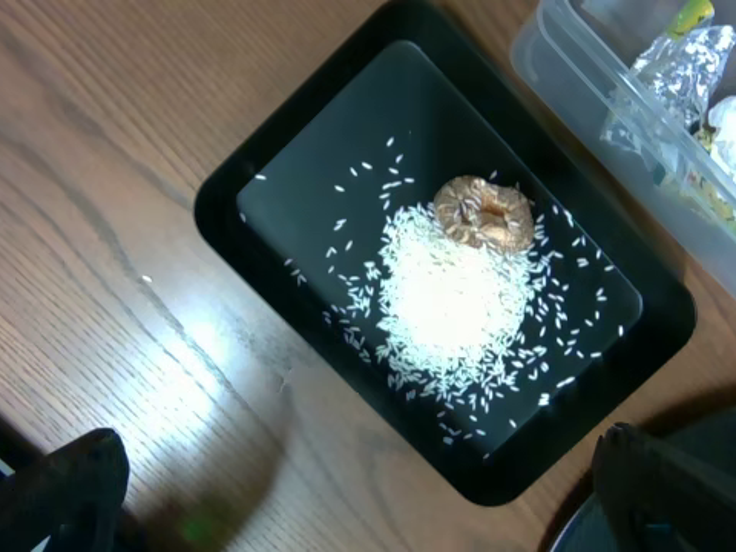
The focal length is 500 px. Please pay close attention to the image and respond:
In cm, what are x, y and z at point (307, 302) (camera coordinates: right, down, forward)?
(-4.0, 1.8, 32.9)

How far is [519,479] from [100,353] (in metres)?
0.291

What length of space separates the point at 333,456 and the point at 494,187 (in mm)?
211

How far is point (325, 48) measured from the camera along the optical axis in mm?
316

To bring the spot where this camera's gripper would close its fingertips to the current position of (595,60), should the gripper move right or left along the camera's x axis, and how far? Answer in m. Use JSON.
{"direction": "right", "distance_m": 0.111}

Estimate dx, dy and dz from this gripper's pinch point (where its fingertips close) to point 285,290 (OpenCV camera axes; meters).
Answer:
(-0.051, -0.024, 0.230)

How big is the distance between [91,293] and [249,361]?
114 millimetres

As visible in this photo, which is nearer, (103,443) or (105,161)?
(103,443)

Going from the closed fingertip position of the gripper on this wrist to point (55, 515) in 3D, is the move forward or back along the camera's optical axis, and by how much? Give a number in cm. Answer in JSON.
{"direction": "back", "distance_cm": 2.2}

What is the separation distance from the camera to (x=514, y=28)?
0.319 m

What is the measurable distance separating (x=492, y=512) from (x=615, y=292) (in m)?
0.178

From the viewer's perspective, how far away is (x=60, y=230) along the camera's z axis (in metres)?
0.323

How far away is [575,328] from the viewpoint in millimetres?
339

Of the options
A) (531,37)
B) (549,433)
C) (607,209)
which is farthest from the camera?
(549,433)

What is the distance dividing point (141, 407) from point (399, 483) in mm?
187

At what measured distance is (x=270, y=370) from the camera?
0.338 metres

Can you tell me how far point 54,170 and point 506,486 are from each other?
359mm

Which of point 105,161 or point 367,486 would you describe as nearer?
point 105,161

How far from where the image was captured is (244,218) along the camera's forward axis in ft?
1.060

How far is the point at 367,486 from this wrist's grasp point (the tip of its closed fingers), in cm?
28.0

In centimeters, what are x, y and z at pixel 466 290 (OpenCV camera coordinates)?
(6.5, 1.0, 32.8)

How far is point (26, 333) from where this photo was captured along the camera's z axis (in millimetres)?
330

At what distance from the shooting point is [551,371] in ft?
1.122

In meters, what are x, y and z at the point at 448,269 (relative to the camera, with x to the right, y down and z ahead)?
(0.052, -0.004, 0.325)

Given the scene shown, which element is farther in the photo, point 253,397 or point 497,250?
point 253,397

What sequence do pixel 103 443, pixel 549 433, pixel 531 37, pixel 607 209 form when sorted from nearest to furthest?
pixel 103 443, pixel 531 37, pixel 607 209, pixel 549 433

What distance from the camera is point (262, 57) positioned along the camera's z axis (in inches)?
12.41
